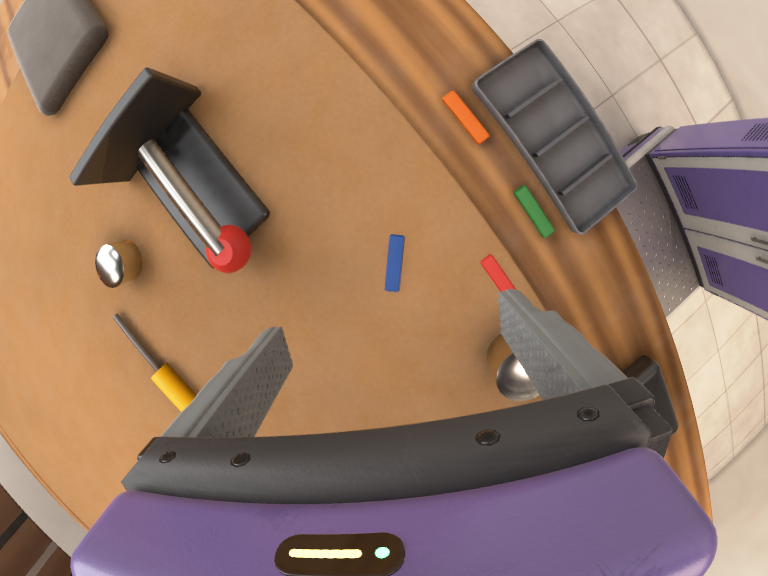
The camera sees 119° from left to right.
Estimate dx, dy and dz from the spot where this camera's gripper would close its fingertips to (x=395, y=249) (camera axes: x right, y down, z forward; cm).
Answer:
(0.6, -5.4, 12.4)

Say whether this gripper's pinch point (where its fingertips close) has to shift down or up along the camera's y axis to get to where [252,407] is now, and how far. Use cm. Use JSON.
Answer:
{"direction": "down", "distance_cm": 2.6}

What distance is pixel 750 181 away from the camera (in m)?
0.456

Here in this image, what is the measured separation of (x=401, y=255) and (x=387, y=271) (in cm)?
1.8

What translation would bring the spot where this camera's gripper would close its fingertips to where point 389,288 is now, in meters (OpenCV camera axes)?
(0.001, -0.022, 0.134)

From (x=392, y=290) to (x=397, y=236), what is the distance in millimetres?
47

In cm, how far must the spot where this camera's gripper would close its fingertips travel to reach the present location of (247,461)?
12.3

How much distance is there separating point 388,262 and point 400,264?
1.0 centimetres

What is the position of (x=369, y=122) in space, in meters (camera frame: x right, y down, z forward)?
(-0.012, -0.136, 0.282)

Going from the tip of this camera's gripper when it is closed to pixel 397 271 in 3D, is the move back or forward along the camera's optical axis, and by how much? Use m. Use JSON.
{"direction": "forward", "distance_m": 0.130}

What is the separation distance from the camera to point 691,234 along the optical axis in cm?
78.6

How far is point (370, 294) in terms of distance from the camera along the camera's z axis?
1.059ft

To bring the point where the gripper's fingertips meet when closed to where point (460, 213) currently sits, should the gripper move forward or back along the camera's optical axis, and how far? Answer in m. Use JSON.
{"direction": "forward", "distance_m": 0.115}

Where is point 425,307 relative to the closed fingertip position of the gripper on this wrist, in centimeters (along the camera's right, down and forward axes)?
(3.3, -0.5, 14.0)

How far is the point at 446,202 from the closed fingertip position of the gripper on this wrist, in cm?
15.4

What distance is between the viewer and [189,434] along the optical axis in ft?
0.319

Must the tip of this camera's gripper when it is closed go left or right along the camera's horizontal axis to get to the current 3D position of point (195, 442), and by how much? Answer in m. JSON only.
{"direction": "left", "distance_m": 0.049}

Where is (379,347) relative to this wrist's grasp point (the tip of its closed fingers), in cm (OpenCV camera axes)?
(-0.8, 3.3, 15.2)

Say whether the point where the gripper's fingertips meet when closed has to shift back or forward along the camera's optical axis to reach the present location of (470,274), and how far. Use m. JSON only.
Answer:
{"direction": "forward", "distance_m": 0.129}

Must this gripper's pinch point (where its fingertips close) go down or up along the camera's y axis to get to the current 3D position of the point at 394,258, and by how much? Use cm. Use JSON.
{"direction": "up", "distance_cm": 4.7}
